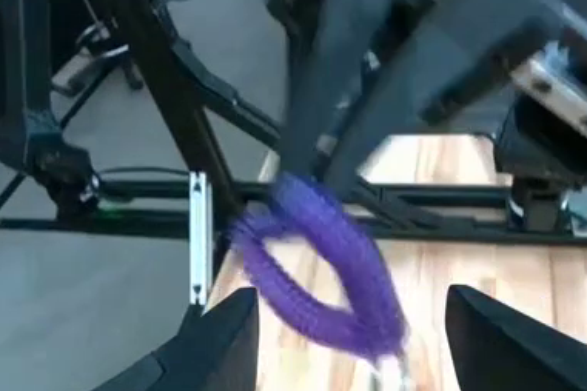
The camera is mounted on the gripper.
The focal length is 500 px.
Question: distance gripper fingertips→the purple spring keychain? Measure in centimeters.
Answer: 1.1

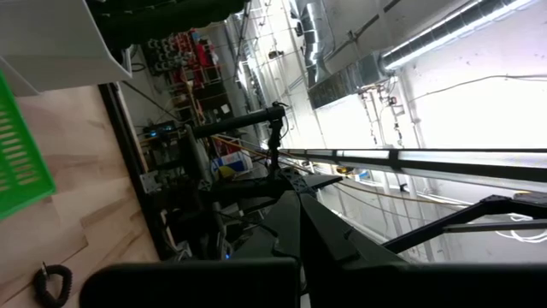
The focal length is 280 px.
Question: distance gripper fingertips→the green bin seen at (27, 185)? Measure in centimeters.
Answer: 31.5

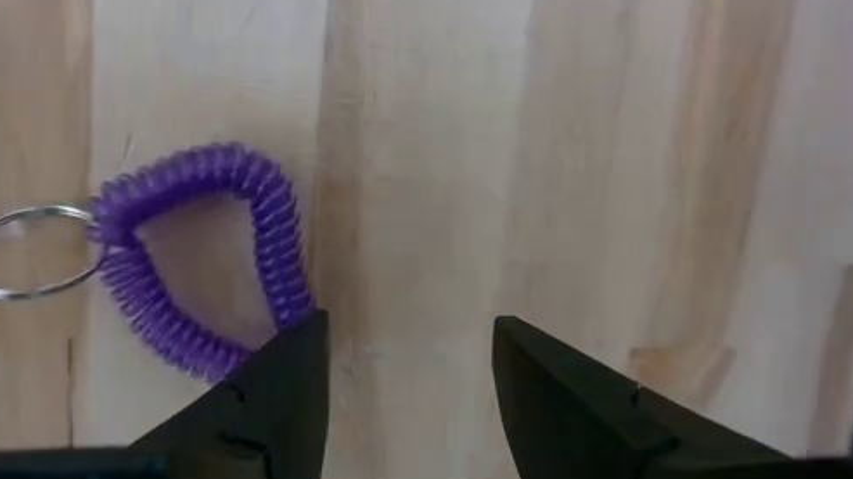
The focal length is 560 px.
Question: distance gripper fingertips→the purple keychain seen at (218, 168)? Measure in centimeters.
Answer: 5.2

